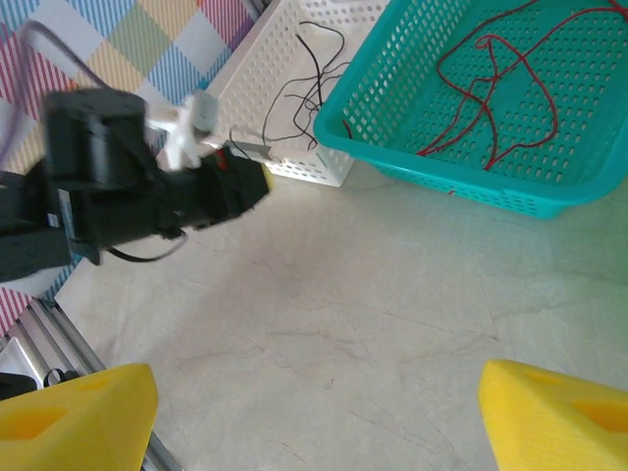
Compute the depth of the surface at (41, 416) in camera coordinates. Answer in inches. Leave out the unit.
2.8
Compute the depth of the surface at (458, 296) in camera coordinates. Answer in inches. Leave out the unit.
14.1
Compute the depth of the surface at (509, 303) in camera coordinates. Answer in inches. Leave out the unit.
13.3
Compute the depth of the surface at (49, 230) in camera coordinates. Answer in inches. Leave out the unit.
10.8
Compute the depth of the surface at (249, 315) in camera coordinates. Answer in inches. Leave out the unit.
17.9
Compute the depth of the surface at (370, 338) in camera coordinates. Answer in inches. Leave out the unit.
14.9
